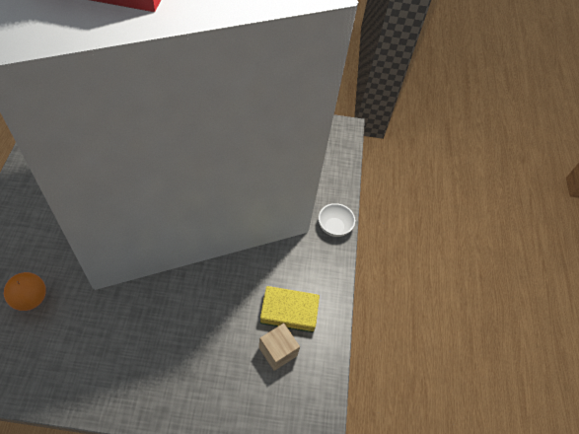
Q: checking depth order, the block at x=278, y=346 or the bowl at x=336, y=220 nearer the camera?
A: the block
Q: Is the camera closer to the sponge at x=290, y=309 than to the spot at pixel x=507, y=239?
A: yep
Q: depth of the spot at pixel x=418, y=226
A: approximately 2.24m
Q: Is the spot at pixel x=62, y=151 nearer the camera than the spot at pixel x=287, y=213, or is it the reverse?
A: the spot at pixel x=62, y=151
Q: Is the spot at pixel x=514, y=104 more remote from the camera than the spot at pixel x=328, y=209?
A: yep
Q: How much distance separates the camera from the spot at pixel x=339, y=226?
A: approximately 1.21m
